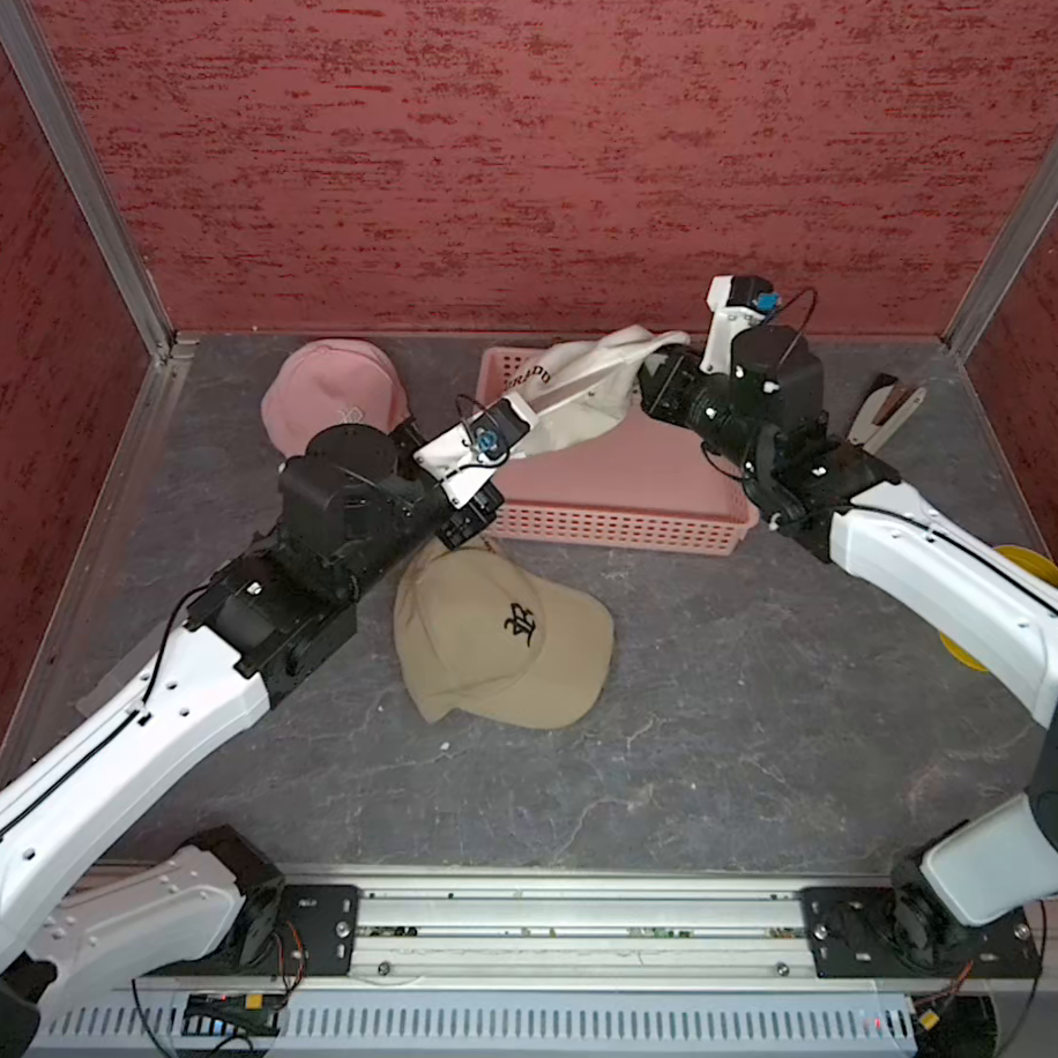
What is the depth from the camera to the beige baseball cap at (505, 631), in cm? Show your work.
Edge pixels: (395, 625), (615, 637)
True span ~ 23.9 cm
Apparent span = sqrt((615 - 395)**2 + (637 - 625)**2) = 220 px
Focal length ~ 840 px
Distance = focal length * true span / apparent span = 840 * 23.9 / 220 = 91.3 cm
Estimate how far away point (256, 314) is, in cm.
124.3
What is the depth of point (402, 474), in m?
0.615
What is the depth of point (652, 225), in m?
1.121
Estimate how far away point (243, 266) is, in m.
1.176
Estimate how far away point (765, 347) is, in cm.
63.2
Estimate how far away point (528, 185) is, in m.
1.067
